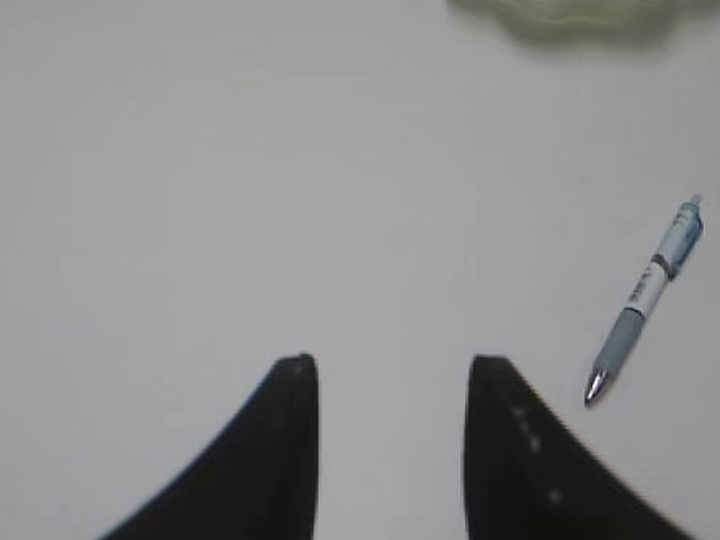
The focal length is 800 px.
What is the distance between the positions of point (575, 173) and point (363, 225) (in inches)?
5.12

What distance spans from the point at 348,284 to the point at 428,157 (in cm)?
10.3

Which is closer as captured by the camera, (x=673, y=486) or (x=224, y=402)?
(x=673, y=486)

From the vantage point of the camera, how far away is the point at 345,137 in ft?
1.613

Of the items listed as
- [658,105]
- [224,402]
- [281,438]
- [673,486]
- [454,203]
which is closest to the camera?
[281,438]

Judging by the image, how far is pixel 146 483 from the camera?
0.368 meters

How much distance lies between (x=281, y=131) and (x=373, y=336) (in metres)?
0.160

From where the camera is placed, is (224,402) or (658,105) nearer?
(224,402)

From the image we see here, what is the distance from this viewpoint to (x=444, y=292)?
1.385 ft

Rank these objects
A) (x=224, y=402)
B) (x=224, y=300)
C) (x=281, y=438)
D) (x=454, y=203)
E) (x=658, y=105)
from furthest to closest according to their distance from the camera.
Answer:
(x=658, y=105) → (x=454, y=203) → (x=224, y=300) → (x=224, y=402) → (x=281, y=438)

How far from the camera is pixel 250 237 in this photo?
0.448 meters

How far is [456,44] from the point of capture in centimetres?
54.1

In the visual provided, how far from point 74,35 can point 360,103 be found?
215mm

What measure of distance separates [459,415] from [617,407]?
0.074 meters

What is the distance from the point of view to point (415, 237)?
444 millimetres

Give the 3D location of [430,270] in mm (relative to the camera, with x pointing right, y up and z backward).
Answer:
(38, 0, -431)

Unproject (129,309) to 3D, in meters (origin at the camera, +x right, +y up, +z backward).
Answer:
(-0.119, -0.020, -0.423)

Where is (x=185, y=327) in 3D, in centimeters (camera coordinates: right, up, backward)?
(-8.9, -2.9, -41.5)

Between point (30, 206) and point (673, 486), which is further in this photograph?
point (30, 206)

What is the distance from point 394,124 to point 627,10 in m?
0.189

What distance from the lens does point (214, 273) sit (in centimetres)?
43.4

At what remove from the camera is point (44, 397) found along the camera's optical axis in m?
0.395

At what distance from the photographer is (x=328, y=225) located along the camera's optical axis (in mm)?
451
